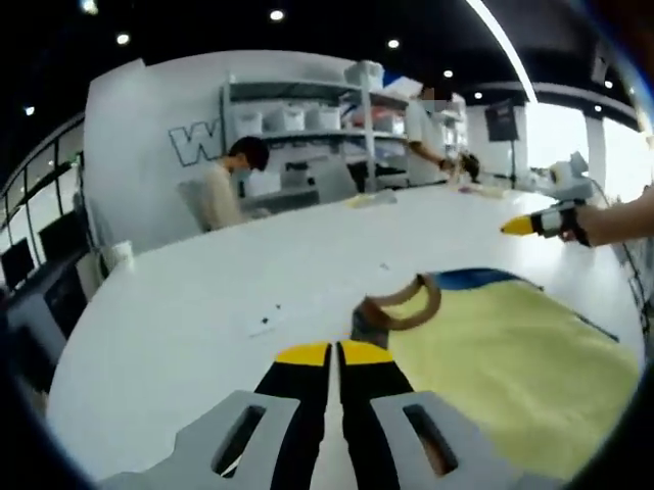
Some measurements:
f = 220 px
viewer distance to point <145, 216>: 1.609 m
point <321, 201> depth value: 1.531 m
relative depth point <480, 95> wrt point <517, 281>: 3.108 m
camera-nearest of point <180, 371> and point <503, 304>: point <180, 371>
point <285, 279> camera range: 0.386 m
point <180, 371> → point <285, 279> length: 0.244 m
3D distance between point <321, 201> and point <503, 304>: 1.394 m
